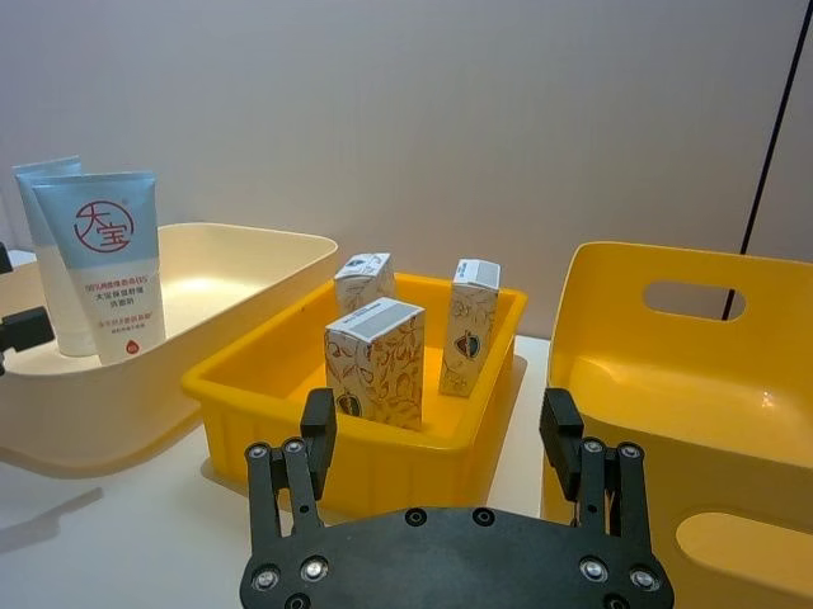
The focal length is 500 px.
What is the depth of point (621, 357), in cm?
47.2
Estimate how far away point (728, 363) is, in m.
0.440
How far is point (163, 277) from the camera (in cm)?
61.3
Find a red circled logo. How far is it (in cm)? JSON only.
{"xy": [103, 227], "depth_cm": 36.5}
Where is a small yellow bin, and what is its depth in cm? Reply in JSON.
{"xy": [286, 355], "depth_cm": 39.6}
